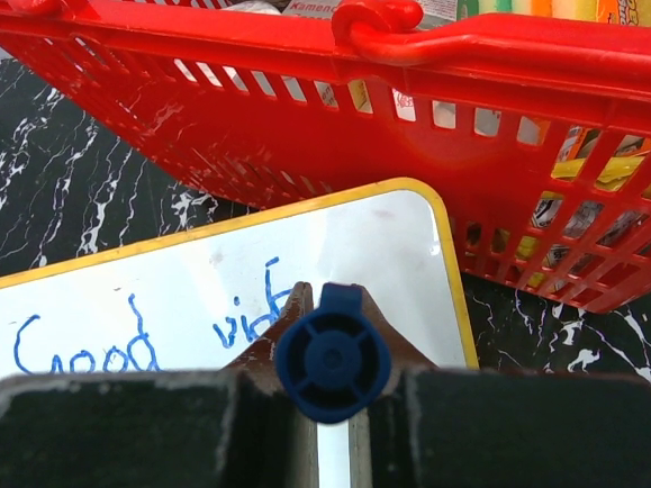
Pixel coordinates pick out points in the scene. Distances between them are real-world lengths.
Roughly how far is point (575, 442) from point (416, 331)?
184mm

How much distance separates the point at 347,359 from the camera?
6.9 centimetres

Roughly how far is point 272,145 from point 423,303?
11.9 cm

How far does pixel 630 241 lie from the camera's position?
7.05 inches

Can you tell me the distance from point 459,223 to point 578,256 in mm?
61

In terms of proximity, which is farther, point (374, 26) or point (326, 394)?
point (374, 26)

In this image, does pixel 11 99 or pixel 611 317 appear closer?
pixel 611 317

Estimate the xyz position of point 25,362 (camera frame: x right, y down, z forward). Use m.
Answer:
(-0.164, 0.065, 0.245)

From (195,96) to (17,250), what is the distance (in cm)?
36.6

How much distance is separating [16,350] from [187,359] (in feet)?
0.32

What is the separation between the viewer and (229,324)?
22.7 centimetres

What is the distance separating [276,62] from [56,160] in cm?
47.9

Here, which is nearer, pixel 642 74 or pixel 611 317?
pixel 642 74

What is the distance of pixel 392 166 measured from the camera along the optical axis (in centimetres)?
20.9

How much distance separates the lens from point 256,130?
9.32 inches

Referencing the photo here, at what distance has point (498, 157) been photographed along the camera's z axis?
0.538ft

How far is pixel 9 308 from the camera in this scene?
23.9cm

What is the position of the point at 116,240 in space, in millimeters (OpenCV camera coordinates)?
(-207, -4, 442)

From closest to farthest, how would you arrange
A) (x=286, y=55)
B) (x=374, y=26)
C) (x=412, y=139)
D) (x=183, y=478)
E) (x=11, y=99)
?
(x=183, y=478) < (x=374, y=26) < (x=286, y=55) < (x=412, y=139) < (x=11, y=99)

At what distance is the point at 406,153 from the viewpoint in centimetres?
19.2

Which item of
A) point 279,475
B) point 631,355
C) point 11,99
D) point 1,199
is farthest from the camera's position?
point 11,99

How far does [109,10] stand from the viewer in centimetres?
17.8

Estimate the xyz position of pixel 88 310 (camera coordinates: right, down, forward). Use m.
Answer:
(-0.124, 0.035, 0.234)
